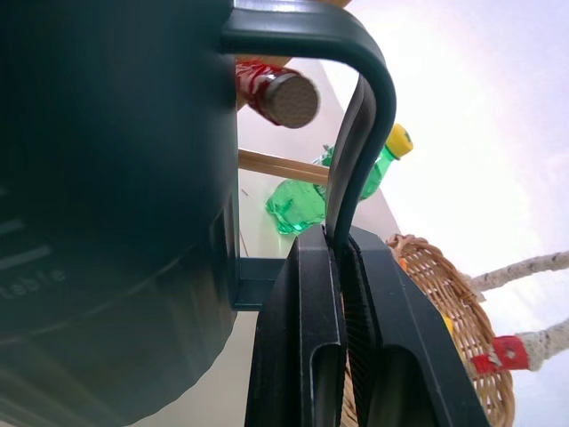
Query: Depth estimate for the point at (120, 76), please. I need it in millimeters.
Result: About 56 mm.
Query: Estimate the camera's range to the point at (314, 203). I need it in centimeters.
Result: About 33.6 cm.
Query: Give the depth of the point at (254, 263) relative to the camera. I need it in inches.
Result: About 4.6 in.
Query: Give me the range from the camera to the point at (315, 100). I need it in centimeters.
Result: About 10.0 cm.
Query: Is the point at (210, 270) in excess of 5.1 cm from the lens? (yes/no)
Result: Yes.
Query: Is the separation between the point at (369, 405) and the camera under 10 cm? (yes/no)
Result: Yes.
